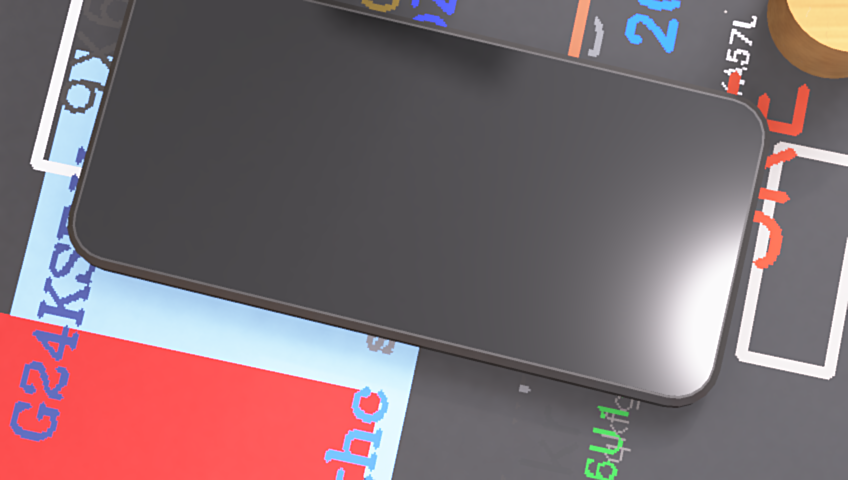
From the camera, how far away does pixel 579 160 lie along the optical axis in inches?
15.59

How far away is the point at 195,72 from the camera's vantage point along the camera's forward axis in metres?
0.401

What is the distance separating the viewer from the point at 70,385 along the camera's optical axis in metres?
0.398

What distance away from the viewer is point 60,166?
1.333ft

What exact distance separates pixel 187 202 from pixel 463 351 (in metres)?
0.067

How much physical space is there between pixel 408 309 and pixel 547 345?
0.030 metres

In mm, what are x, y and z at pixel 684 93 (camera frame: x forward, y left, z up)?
(398, -56, 32)

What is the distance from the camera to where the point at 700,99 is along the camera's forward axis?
398mm

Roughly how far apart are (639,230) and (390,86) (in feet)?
0.203

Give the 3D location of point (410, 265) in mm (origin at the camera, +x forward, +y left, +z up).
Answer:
(393, 3, -5)

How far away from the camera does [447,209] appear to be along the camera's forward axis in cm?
39.5

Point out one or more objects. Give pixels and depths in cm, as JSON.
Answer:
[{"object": "phone", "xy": [426, 189], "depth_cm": 39.6}]

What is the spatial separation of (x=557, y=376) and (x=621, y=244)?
0.031 meters

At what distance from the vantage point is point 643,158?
0.396 meters

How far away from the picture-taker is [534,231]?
39.4 cm
